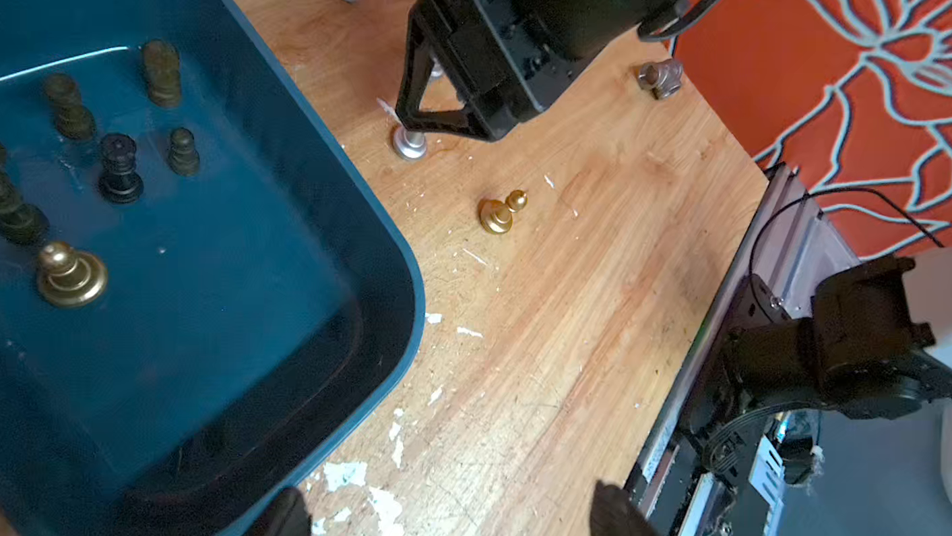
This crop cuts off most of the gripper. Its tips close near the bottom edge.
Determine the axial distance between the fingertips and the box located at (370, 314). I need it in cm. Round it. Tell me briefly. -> Looks like 16 centimetres.
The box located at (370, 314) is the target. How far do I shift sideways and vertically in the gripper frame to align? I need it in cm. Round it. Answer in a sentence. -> The gripper should go 4 centimetres to the left and 6 centimetres down.
